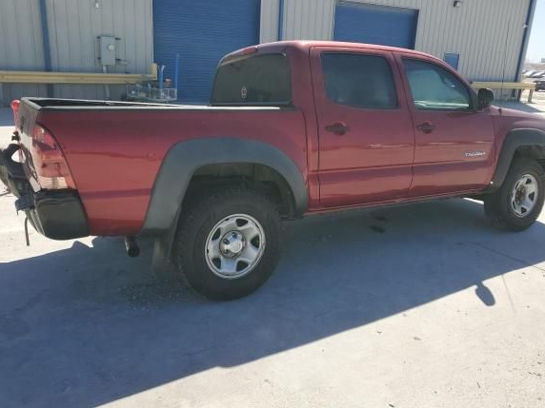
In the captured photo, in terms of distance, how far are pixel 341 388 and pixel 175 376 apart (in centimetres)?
91

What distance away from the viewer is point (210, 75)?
16.5 m

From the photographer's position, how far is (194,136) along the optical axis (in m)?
3.04

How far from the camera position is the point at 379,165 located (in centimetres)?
396

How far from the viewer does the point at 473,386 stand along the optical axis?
8.39ft

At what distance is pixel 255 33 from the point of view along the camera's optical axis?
651 inches

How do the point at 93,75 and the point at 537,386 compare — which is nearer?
the point at 537,386

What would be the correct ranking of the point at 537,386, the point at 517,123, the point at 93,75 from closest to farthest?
the point at 537,386 → the point at 517,123 → the point at 93,75

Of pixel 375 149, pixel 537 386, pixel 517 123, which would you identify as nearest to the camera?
pixel 537 386

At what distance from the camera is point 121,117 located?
9.19 ft

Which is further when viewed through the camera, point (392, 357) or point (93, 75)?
point (93, 75)

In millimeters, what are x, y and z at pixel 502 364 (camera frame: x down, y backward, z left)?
(954, -2760, -1364)

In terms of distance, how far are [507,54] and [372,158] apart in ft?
73.3

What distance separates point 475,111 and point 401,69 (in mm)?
1006

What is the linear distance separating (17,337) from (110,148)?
130cm

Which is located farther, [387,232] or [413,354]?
[387,232]

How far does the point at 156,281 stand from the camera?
3.70 m

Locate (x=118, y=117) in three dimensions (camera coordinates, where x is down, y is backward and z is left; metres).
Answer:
(-0.52, -2.79, 0.92)

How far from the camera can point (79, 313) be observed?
319 cm

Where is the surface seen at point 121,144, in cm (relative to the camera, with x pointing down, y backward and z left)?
(-36, -282, 91)

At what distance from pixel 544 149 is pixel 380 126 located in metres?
2.45

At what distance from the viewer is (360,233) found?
497 centimetres

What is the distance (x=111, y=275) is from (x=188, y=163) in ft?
4.44
